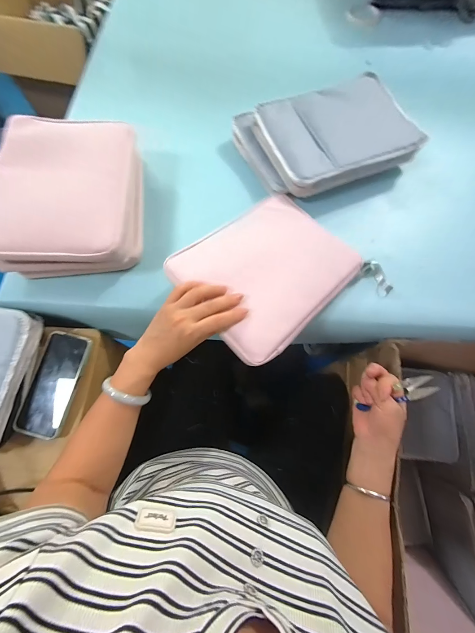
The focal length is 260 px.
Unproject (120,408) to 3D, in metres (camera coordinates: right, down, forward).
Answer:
(-0.158, 0.124, 0.350)

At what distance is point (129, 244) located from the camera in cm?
45.1

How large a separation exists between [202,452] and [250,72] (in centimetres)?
96.8

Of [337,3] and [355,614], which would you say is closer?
[355,614]

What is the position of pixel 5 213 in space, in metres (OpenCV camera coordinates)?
(-0.369, -0.163, 0.413)

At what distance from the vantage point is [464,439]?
63.1cm

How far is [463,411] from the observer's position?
64.8 centimetres

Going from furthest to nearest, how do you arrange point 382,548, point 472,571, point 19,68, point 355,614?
point 19,68
point 472,571
point 382,548
point 355,614

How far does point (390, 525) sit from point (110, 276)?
1.906 ft

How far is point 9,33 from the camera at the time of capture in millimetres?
1271

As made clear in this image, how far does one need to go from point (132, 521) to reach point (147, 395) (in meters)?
0.176

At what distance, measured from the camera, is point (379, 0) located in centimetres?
71.4

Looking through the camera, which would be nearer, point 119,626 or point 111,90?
point 119,626

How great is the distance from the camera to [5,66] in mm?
1351

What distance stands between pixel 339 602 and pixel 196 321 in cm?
29.3

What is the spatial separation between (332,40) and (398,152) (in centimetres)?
49.3

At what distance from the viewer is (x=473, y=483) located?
60.5 centimetres

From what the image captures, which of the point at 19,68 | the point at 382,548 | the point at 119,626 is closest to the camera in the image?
the point at 119,626

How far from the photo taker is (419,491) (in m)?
0.722

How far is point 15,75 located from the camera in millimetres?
1401

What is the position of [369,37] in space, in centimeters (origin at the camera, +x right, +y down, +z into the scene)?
(34.7, -73.6, 68.4)

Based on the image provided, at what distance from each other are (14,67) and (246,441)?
216.4 centimetres

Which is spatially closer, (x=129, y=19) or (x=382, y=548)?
(x=382, y=548)
